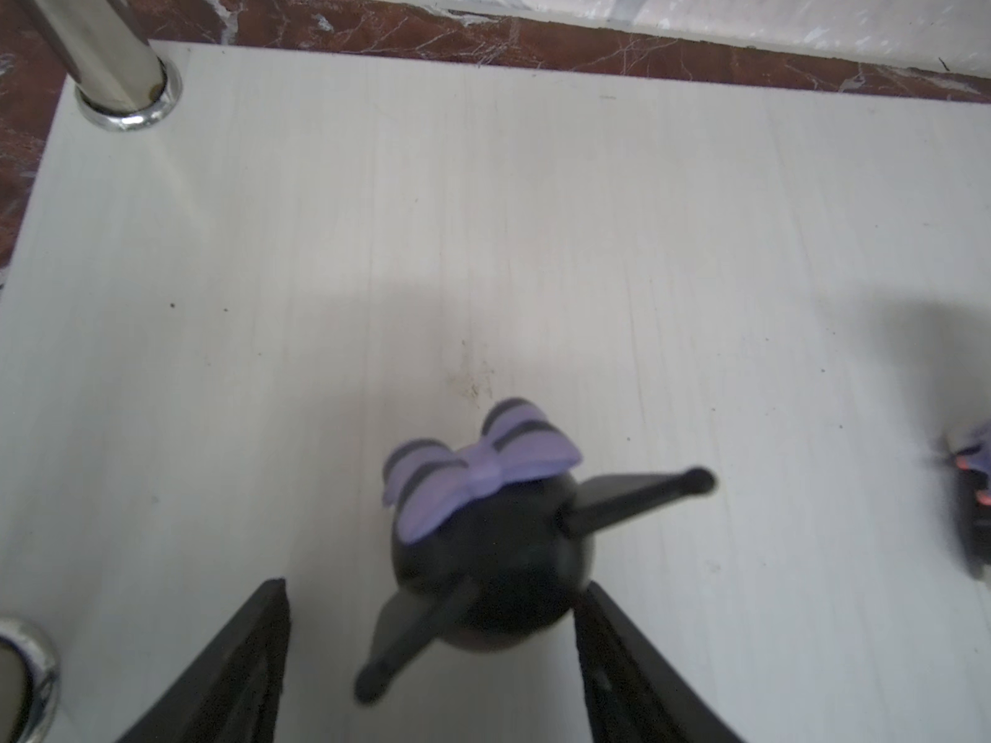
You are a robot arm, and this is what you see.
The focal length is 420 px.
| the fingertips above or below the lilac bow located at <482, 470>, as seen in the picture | below |
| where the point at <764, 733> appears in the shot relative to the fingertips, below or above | below |
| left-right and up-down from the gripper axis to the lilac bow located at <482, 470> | 0.7 cm to the right, 4.7 cm up |
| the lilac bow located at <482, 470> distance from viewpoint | 6.2 cm |
